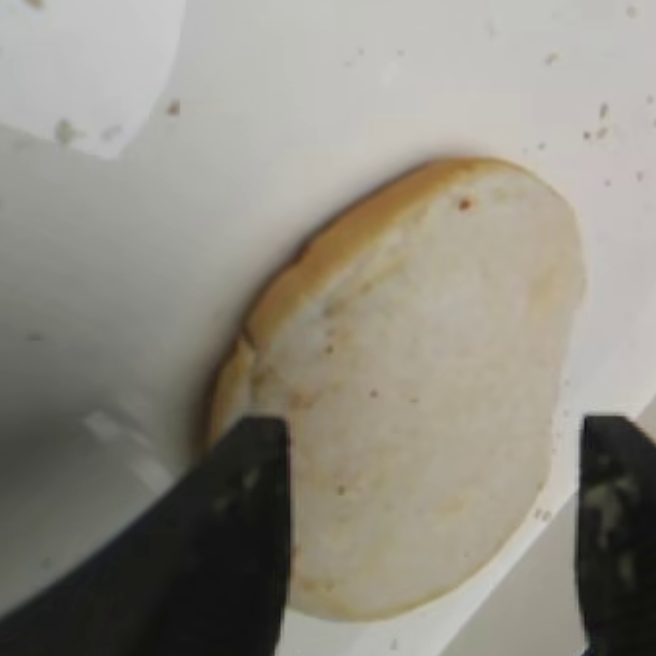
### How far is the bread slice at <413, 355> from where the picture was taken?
16.2 centimeters

